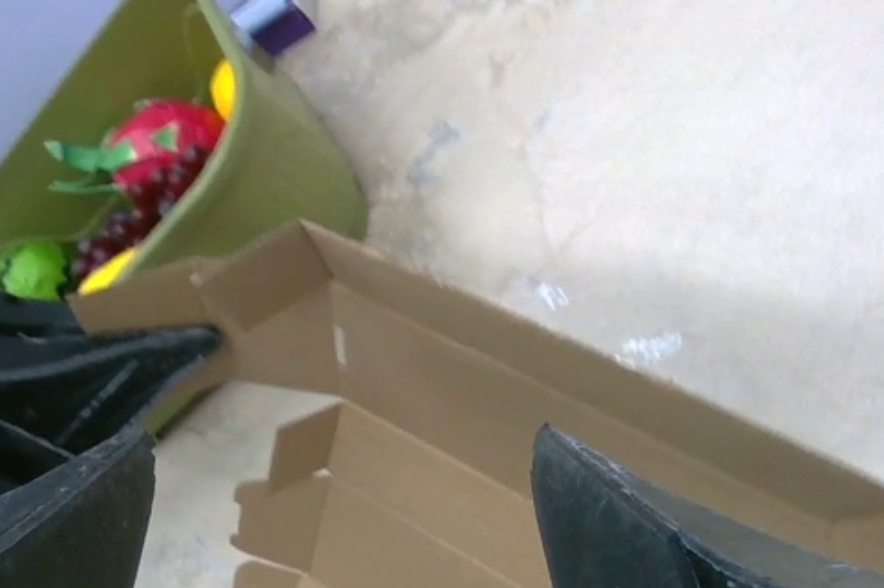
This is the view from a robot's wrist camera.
Operator: Relative to the gripper, is the fruit basket seen at 276,168 on the right or the left in this photo?
Robot: left
Operator: From the camera's view, is the box seen at 397,576 positioned to the right of the gripper? Return a boolean.
Robot: true
Operator: Moving the box seen at 397,576 toward the fruit basket seen at 276,168: up or down, as seen in the picture?
Robot: up
